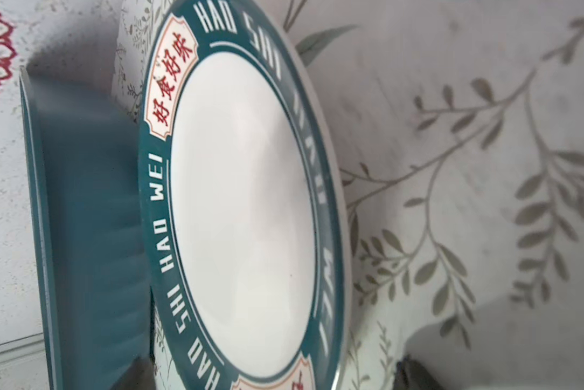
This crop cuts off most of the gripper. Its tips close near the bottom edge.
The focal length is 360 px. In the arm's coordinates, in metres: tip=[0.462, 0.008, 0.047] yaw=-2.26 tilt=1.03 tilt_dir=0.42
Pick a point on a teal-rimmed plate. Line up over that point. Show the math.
Teal-rimmed plate: pixel (241, 196)
Where the gripper would land: (321, 361)
Gap right in the image ≈ -0.063 m
Gap up in the image ≈ 0.037 m
Image right, in the arm's axes = (cos(yaw), sin(yaw)) = (cos(-2.26), sin(-2.26)) = (-0.636, -0.772)
Image up, in the arm's axes = (-sin(yaw), cos(yaw)) = (0.772, -0.636)
Move = gap right × image right + gap up × image up = -0.063 × (-0.636, -0.772) + 0.037 × (0.772, -0.636) = (0.069, 0.025) m
Target = tip + move = (0.462, 0.008) + (0.069, 0.025) = (0.531, 0.033) m
Length of the move = √(0.069² + 0.025²) = 0.073 m
Lined up to begin with (within 0.02 m)? 0.073 ≥ 0.02, so no
